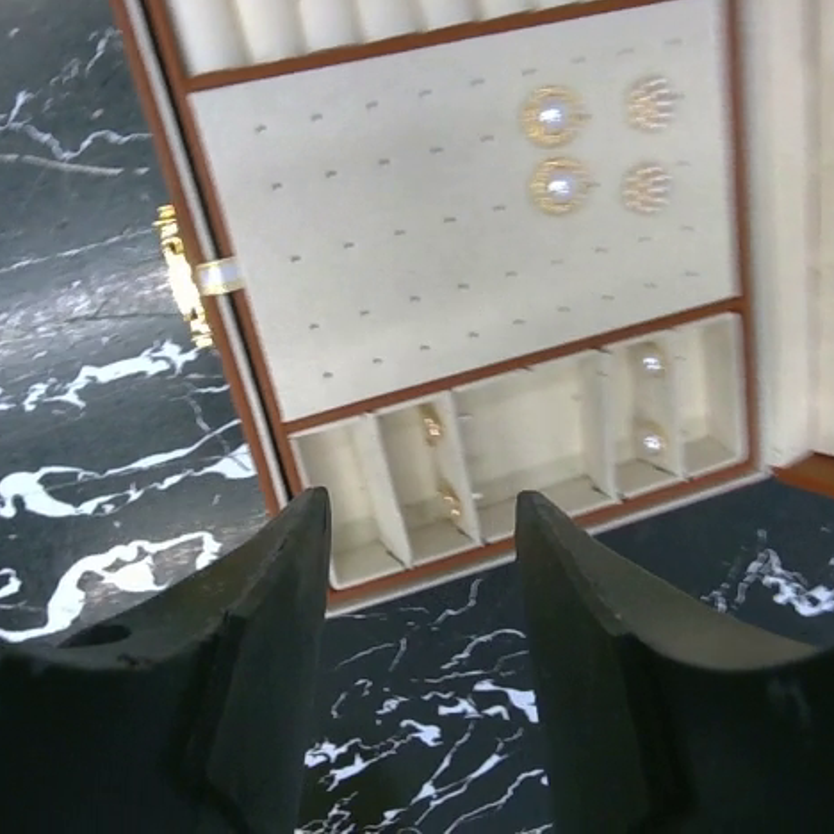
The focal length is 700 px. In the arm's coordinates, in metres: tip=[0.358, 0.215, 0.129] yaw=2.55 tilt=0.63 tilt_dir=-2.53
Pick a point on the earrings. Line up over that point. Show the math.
Earrings: pixel (560, 182)
Going straight down, the gripper lands at: (371, 423)
Gap right in the image ≈ 0.056 m
Gap up in the image ≈ 0.068 m
Image right, in the arm's axes = (cos(yaw), sin(yaw)) = (cos(2.55), sin(2.55)) = (-0.830, 0.558)
Image up, in the arm's axes = (-sin(yaw), cos(yaw)) = (-0.558, -0.830)
Move = gap right × image right + gap up × image up = 0.056 × (-0.830, 0.558) + 0.068 × (-0.558, -0.830) = (-0.084, -0.025) m
Target = tip + move = (0.358, 0.215) + (-0.084, -0.025) = (0.274, 0.190) m
Distance to move = √((-0.084)² + (-0.025)²) = 0.088 m
Lined up to begin with (within 0.02 m)? 0.088 ≥ 0.02, so no
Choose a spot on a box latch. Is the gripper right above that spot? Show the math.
Box latch: pixel (182, 273)
Going straight down, the gripper lands at: (371, 423)
Gap right in the image ≈ -0.049 m
Gap up in the image ≈ 0.044 m
Image right, in the arm's axes = (cos(yaw), sin(yaw)) = (cos(2.55), sin(2.55)) = (-0.830, 0.558)
Image up, in the arm's axes = (-sin(yaw), cos(yaw)) = (-0.558, -0.830)
Move = gap right × image right + gap up × image up = -0.049 × (-0.830, 0.558) + 0.044 × (-0.558, -0.830) = (0.016, -0.064) m
Target = tip + move = (0.358, 0.215) + (0.016, -0.064) = (0.374, 0.151) m
Distance to move = √(0.016² + (-0.064)²) = 0.066 m
Lined up (within 0.02 m)? 0.066 ≥ 0.02, so no
